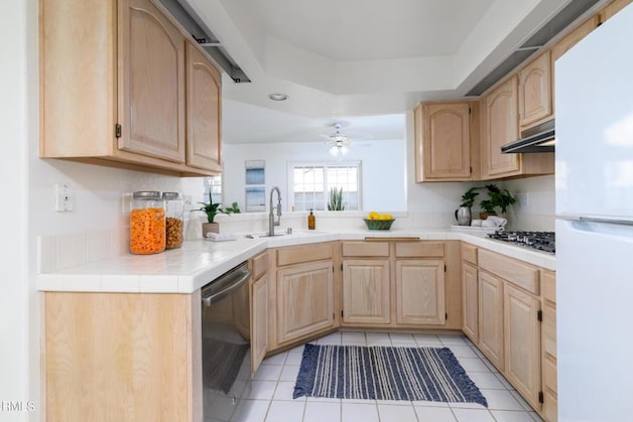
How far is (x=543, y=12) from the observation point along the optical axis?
160 cm

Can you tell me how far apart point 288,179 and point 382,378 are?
484cm

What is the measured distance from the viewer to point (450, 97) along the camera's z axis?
275 cm

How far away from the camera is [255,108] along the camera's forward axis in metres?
4.14

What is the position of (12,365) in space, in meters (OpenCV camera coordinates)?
(-0.99, 0.50, 1.04)

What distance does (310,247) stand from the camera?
2480mm

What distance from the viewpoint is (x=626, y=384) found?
77cm

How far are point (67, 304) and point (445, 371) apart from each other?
2.10 m

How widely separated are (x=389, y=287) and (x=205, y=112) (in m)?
1.90

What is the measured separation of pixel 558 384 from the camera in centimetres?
106

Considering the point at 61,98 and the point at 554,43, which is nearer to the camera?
the point at 61,98

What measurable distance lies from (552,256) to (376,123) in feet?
12.0

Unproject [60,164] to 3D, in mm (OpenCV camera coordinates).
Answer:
(-960, -174, 1209)

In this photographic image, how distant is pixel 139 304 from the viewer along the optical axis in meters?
1.06

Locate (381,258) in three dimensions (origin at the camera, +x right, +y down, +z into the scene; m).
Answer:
(0.53, 0.39, 2.66)

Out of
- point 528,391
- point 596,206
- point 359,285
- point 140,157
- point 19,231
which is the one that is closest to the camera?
point 596,206

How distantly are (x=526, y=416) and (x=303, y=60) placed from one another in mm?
2608

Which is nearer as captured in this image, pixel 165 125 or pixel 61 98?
pixel 61 98

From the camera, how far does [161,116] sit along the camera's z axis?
1.44 m

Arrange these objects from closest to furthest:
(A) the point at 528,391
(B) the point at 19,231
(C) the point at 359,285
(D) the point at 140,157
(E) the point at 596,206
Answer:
1. (E) the point at 596,206
2. (B) the point at 19,231
3. (D) the point at 140,157
4. (A) the point at 528,391
5. (C) the point at 359,285

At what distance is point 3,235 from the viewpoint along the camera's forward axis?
1.05 meters

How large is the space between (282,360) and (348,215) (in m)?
1.46
